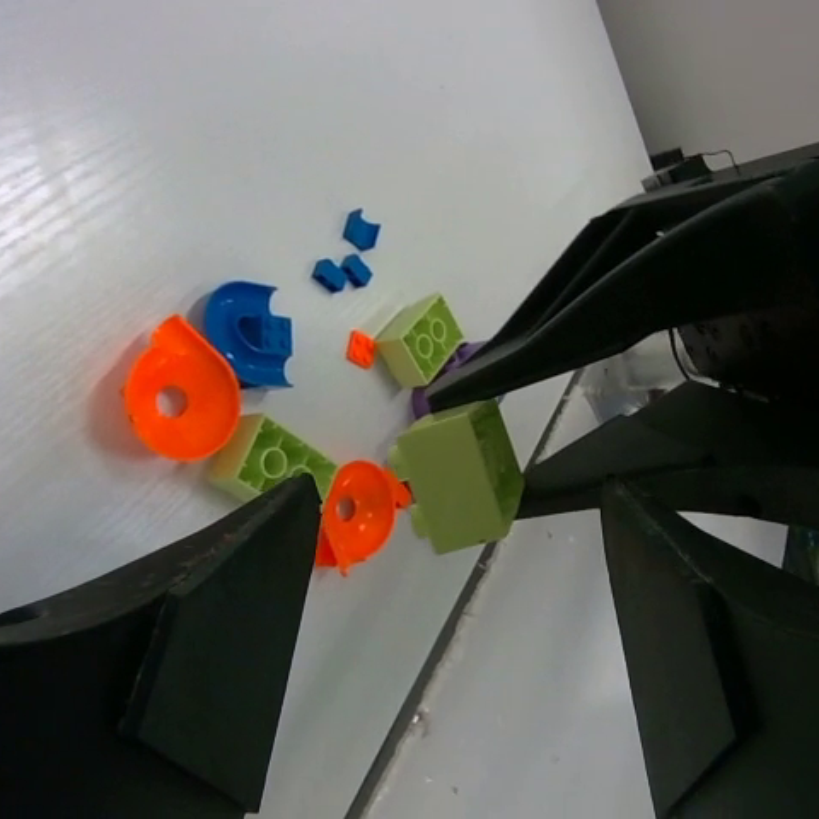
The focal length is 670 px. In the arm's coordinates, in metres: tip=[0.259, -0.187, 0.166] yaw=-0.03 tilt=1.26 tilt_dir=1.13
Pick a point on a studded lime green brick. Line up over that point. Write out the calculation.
Studded lime green brick: at (420, 340)
Spot straight below the gripper: (121, 515)
Offset right in the image ≈ 0.146 m
Offset up in the image ≈ 0.100 m
Image right, in the arm's axes = (cos(yaw), sin(yaw)) = (cos(-0.03), sin(-0.03)) = (1.000, -0.030)
Image up, in the arm's axes = (-sin(yaw), cos(yaw)) = (0.030, 1.000)
Move = offset right × image right + offset up × image up = 0.146 × (1.000, -0.030) + 0.100 × (0.030, 1.000) = (0.149, 0.096) m
New position = tip + move = (0.259, -0.187) + (0.149, 0.096) = (0.408, -0.091) m
Length of the move = √(0.149² + 0.096²) = 0.177 m
Lined up before moving (within 0.02 m)? 0.177 ≥ 0.02, so no
